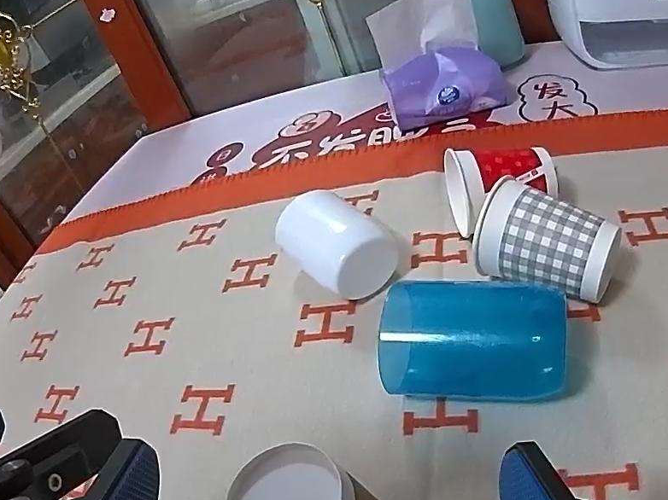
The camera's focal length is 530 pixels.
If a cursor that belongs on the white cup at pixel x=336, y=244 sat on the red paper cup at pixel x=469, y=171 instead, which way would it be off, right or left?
Right

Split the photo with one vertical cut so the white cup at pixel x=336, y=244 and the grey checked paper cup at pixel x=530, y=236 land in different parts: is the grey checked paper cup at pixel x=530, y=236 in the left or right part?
Right

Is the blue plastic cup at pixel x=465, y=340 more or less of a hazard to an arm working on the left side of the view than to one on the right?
Less

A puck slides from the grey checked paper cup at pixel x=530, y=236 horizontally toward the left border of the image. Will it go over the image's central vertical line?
Yes

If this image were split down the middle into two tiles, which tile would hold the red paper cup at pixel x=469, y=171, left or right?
Right

